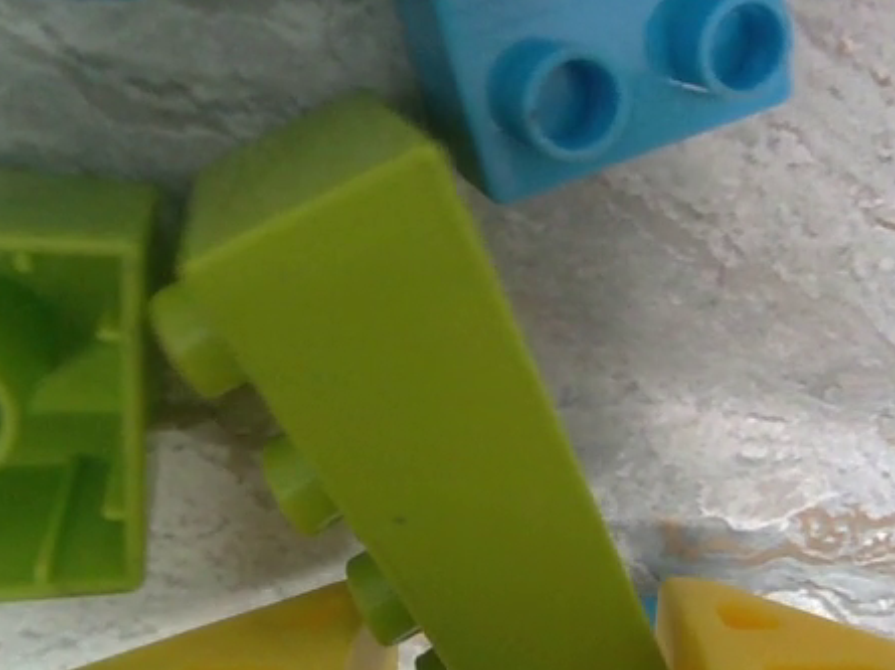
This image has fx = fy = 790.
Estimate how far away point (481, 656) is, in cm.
7.3
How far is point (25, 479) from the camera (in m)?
0.071
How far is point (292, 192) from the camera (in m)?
0.056
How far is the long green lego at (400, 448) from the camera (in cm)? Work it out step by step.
Actual size ≈ 1.9 cm
Edge pixels: (325, 489), (537, 375)
Size in the image = √((537 − 325)² + (489 − 375)²) = 241 px
Depth = focal length × actual size / size in the image = 790 × 1.9 / 241 = 6.2 cm
